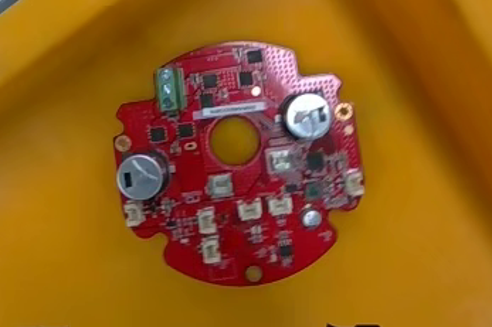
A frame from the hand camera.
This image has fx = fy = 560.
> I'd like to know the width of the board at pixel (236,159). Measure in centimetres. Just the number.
9.0
